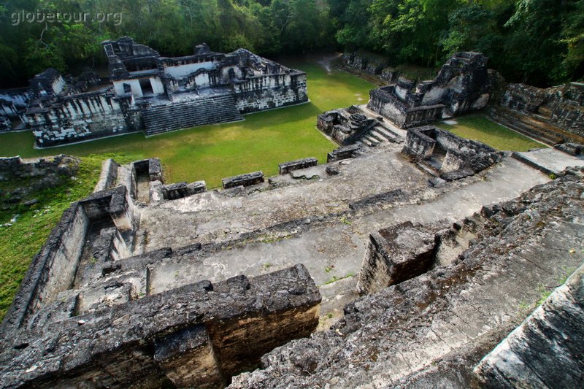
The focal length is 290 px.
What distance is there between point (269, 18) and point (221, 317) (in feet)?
99.0

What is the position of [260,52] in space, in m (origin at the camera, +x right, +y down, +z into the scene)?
(-3.01, -13.75, 28.05)

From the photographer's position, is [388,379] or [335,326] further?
[335,326]

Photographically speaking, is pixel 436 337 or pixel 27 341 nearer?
pixel 436 337

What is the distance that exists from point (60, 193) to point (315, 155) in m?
10.6

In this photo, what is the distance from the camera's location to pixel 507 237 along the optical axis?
16.7 feet

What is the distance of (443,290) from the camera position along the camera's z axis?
4176 mm

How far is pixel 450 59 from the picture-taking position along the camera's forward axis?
55.7 ft

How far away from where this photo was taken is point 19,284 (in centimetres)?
739

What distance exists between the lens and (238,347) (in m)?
4.58

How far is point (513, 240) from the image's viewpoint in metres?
4.92

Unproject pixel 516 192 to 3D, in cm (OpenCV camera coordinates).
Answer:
(729, -7, 938)

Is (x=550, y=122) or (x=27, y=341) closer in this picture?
(x=27, y=341)

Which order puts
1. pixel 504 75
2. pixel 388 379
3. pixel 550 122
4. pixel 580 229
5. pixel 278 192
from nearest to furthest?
pixel 388 379
pixel 580 229
pixel 278 192
pixel 550 122
pixel 504 75

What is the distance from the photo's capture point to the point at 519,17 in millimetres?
15656

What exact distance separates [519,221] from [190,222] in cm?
856

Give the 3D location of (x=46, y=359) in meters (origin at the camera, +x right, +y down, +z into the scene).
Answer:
(-3.17, 2.13, 3.72)

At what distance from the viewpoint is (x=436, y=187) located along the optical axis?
984 centimetres

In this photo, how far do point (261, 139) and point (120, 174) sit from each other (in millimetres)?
7060

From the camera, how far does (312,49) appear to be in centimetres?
3103

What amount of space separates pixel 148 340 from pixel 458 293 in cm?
422

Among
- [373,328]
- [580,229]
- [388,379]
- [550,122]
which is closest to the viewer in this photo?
[388,379]

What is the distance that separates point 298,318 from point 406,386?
6.96ft
